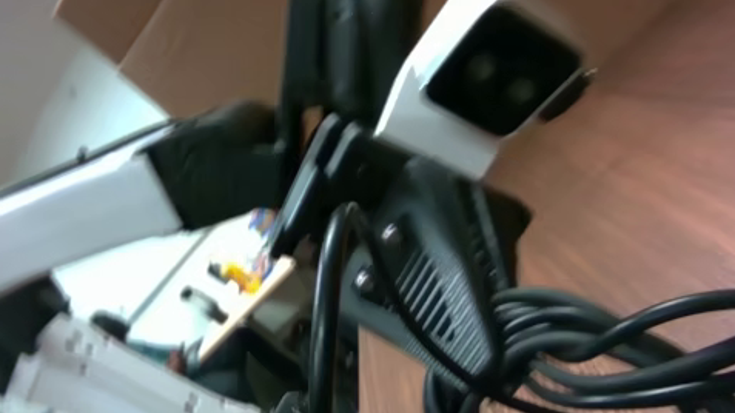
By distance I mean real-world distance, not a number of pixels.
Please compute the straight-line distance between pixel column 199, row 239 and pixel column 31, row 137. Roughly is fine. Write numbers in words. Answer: Nine hundred twenty-two millimetres.
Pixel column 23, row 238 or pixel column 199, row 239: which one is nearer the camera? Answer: Pixel column 23, row 238.
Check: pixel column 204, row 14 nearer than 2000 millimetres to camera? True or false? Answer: True.
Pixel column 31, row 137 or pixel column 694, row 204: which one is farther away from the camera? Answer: Pixel column 31, row 137.
